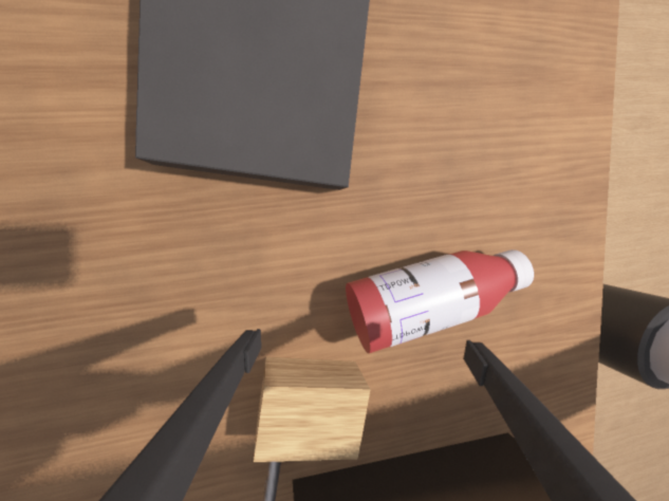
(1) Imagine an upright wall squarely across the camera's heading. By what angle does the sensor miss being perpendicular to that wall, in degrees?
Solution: 14
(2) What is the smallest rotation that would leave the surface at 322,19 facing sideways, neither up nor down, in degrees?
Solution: 90
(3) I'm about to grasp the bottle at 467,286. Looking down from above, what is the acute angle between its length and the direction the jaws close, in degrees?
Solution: 16
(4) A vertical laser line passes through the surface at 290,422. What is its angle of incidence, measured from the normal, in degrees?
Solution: 0
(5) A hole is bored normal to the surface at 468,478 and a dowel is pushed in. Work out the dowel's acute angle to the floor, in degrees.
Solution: 0
